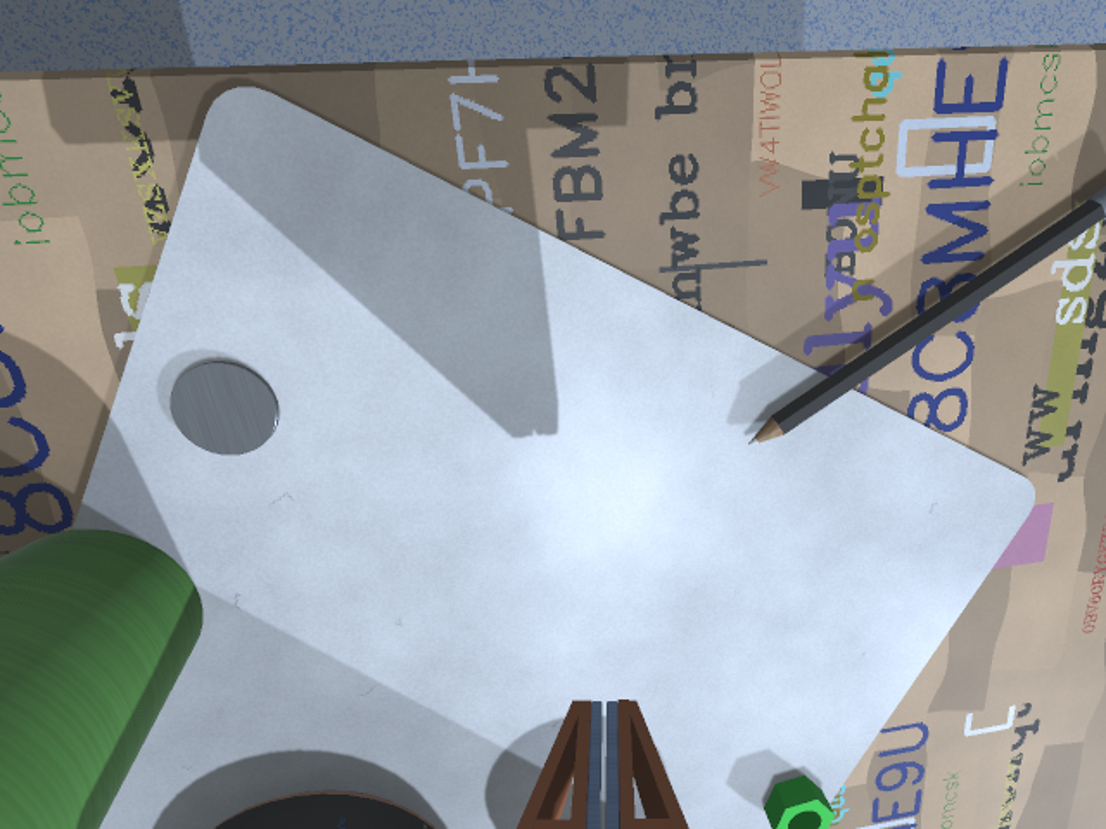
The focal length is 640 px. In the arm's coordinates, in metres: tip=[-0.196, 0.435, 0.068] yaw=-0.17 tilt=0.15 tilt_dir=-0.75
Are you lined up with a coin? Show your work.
Coin: pixel (225, 408)
Where the gripper would land: (574, 533)
Gap right in the picture ≈ -0.084 m
Gap up in the picture ≈ 0.040 m
Picture right, in the arm's axes = (cos(yaw), sin(yaw)) = (cos(-0.17), sin(-0.17)) = (0.986, -0.169)
Picture up, in the arm's axes = (-sin(yaw), cos(yaw)) = (0.169, 0.986)
Move = gap right * picture right + gap up * picture up = -0.084 * (0.986, -0.169) + 0.040 * (0.169, 0.986) = (-0.076, 0.054) m
Target = tip + move = (-0.196, 0.435) + (-0.076, 0.054) = (-0.272, 0.489) m
Length of the move = sqrt((-0.076)^2 + 0.054^2) = 0.093 m
Lined up (within 0.02 m)? 0.093 >= 0.02, so no
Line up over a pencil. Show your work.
Pencil: pixel (953, 306)
Where the gripper would land: (574, 533)
Gap right in the picture ≈ 0.101 m
Gap up in the picture ≈ 0.066 m
Picture right, in the arm's axes = (cos(yaw), sin(yaw)) = (cos(-0.17), sin(-0.17)) = (0.986, -0.169)
Picture up, in the arm's axes = (-sin(yaw), cos(yaw)) = (0.169, 0.986)
Move = gap right * picture right + gap up * picture up = 0.101 * (0.986, -0.169) + 0.066 * (0.169, 0.986) = (0.111, 0.048) m
Target = tip + move = (-0.196, 0.435) + (0.111, 0.048) = (-0.085, 0.483) m
Length of the move = sqrt(0.111^2 + 0.048^2) = 0.121 m
Lined up before the move (within 0.02 m)? 0.121 >= 0.02, so no
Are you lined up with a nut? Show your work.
Nut: pixel (797, 800)
Where the gripper would land: (574, 533)
Gap right in the picture ≈ 0.075 m
Gap up in the picture ≈ -0.101 m
Picture right, in the arm's axes = (cos(yaw), sin(yaw)) = (cos(-0.17), sin(-0.17)) = (0.986, -0.169)
Picture up, in the arm's axes = (-sin(yaw), cos(yaw)) = (0.169, 0.986)
Move = gap right * picture right + gap up * picture up = 0.075 * (0.986, -0.169) + (-0.101) * (0.169, 0.986) = (0.057, -0.112) m
Target = tip + move = (-0.196, 0.435) + (0.057, -0.112) = (-0.139, 0.323) m
Length of the move = sqrt(0.057^2 + (-0.112)^2) = 0.126 m
Lined up (within 0.02 m)? 0.126 >= 0.02, so no
